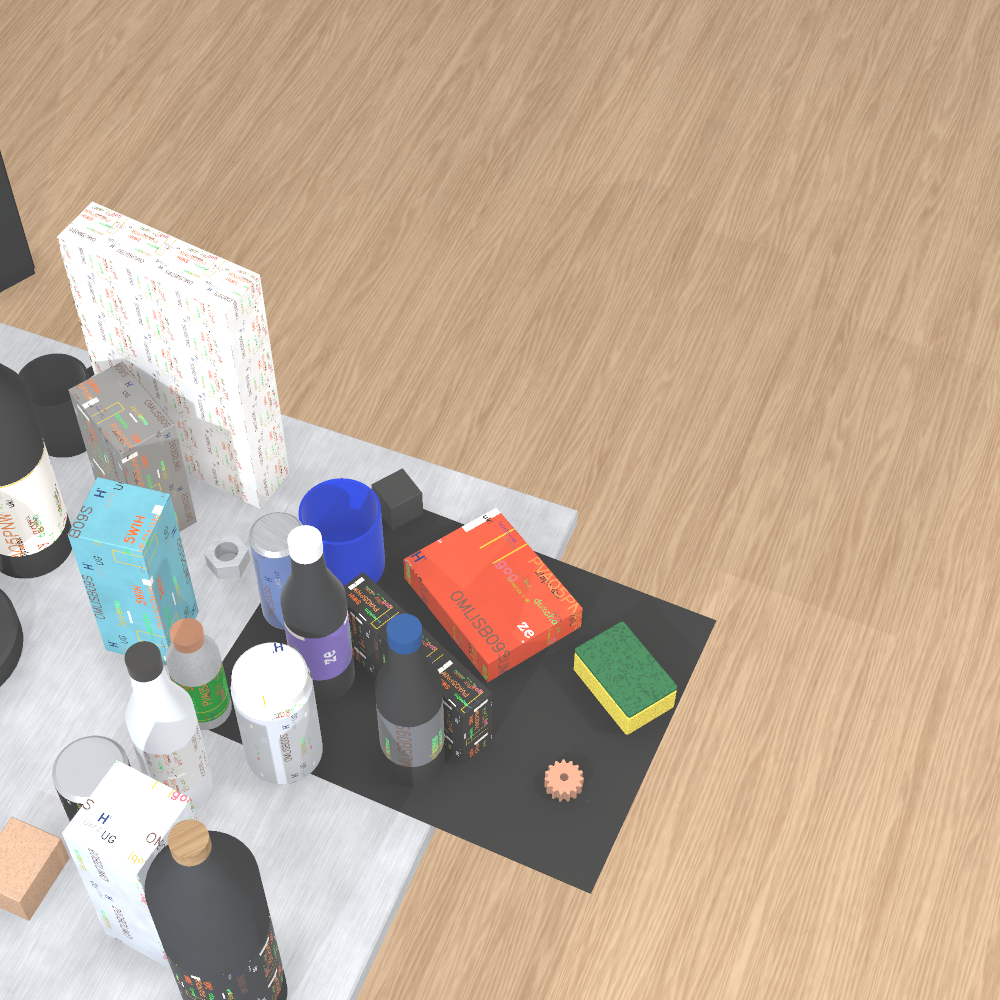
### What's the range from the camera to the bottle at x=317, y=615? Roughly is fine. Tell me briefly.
Approximately 1.6 meters.

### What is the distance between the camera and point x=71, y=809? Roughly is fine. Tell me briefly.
Depth: 1.5 meters.

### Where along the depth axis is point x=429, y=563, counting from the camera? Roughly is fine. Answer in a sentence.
That's 1.8 meters.

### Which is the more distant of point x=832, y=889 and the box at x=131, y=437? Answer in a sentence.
My answer is point x=832, y=889.

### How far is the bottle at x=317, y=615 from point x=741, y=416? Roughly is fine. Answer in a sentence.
My estimate is 1.3 meters.

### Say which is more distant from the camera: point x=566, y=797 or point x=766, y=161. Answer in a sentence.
Point x=766, y=161 lies farther out.

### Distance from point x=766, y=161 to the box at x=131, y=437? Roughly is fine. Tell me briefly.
Approximately 1.7 meters.

